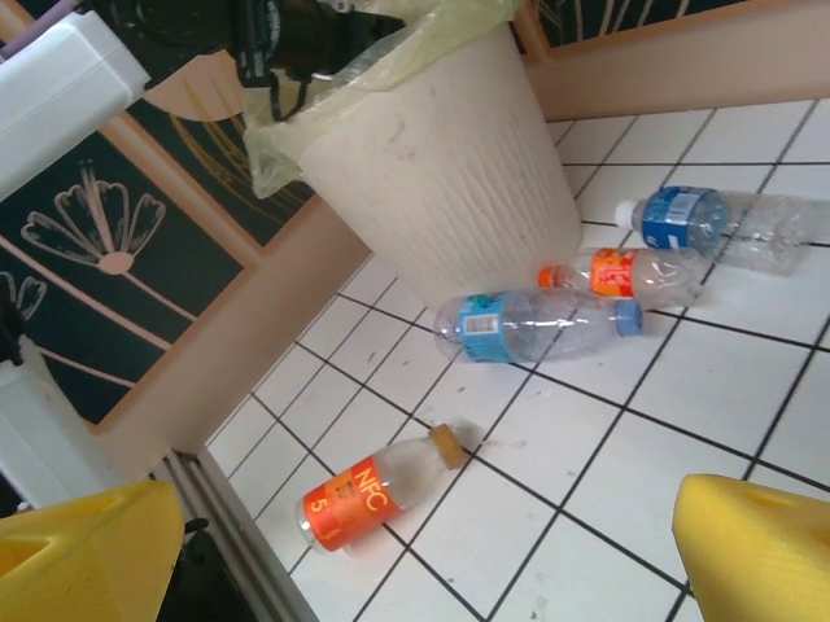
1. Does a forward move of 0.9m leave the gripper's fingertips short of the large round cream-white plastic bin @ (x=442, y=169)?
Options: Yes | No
No
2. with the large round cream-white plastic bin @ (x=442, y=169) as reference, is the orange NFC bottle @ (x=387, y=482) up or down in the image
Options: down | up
down
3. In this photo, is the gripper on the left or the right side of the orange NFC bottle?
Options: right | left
right
